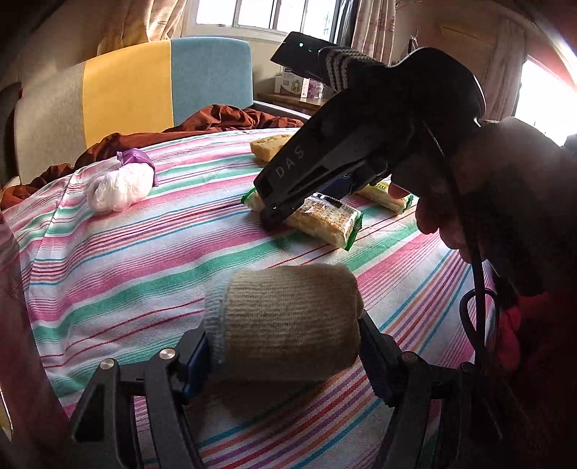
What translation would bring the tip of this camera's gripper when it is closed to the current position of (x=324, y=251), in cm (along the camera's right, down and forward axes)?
(3.0, -3.6, 4.2)

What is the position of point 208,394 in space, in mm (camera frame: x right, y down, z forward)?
(-38, 68, 86)

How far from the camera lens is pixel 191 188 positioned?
0.717 ft

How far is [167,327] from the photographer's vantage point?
0.348 feet

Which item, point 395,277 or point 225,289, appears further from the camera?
point 395,277

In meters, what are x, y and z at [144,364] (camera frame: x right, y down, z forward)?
(-0.058, 0.046, 0.068)

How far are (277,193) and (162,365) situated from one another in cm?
9.6

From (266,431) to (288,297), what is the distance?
6.6 cm

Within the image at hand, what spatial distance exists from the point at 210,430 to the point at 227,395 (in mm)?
21

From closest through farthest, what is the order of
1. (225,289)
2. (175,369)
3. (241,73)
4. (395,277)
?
(175,369) → (225,289) → (395,277) → (241,73)

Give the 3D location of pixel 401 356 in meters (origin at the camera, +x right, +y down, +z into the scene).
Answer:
(0.045, 0.041, 0.071)

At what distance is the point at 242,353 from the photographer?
81mm

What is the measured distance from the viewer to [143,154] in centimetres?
20.4

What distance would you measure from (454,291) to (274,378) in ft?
0.568

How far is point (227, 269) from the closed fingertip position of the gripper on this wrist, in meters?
0.048

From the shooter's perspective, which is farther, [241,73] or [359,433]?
[241,73]

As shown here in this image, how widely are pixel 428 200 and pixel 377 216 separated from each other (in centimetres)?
13.4

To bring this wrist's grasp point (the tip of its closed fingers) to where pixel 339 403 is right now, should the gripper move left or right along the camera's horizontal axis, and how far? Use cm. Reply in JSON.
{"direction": "right", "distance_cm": 2.6}

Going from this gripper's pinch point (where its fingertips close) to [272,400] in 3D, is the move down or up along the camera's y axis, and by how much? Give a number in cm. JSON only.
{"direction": "down", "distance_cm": 3.6}

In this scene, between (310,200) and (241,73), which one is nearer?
(310,200)

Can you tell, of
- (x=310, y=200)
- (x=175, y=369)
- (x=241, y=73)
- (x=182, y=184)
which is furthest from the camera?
(x=241, y=73)

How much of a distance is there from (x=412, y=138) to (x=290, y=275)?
81 mm

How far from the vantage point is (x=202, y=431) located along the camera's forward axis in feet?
0.232

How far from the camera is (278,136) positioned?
0.299m

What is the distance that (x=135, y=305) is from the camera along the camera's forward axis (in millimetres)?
110

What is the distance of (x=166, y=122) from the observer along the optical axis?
667 millimetres

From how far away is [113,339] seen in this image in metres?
0.090
